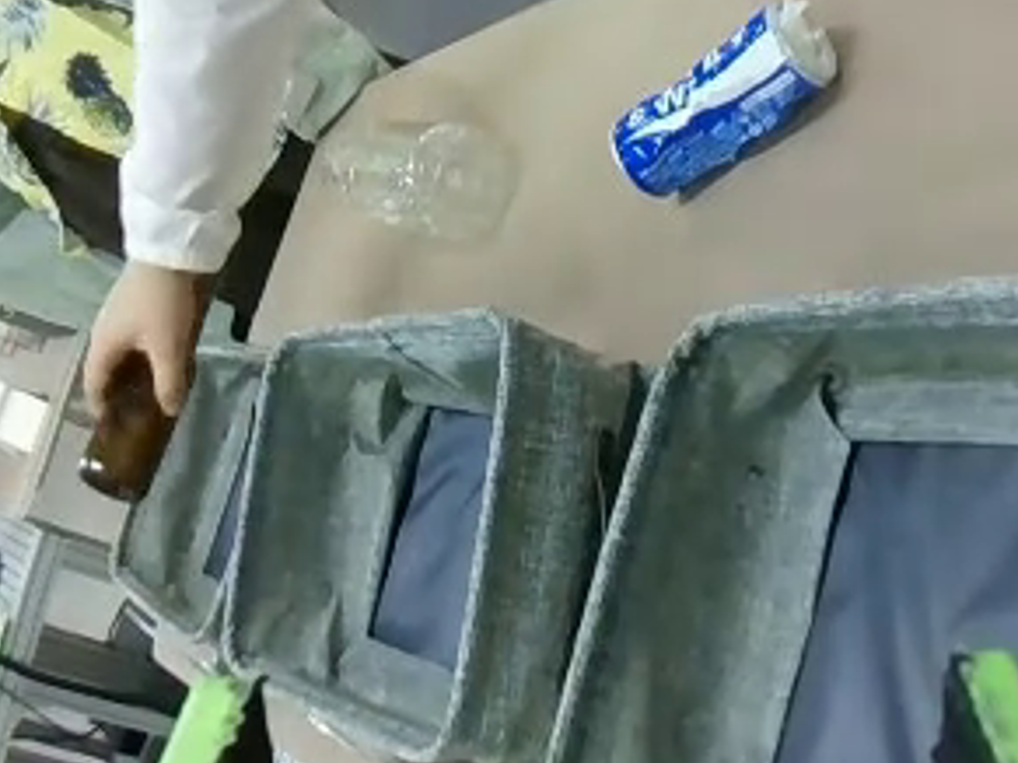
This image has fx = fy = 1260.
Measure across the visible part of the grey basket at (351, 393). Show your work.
True span: about 23.0 cm
Edge pixels: (356, 744), (471, 314)
Span in pixels = sqrt((471 - 356)^2 + (744 - 314)^2) = 445 px
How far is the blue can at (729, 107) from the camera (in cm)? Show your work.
True span: about 5.3 cm
Edge pixels: (696, 63), (758, 144)
Span in pixels = sqrt((758 - 696)^2 + (144 - 63)^2) = 102 px
Depth = focal length * true span / span in pixels = 1260 * 5.3 / 102 = 65.5 cm
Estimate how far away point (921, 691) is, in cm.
45.1
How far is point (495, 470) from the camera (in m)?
0.567
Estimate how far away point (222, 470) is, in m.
1.110
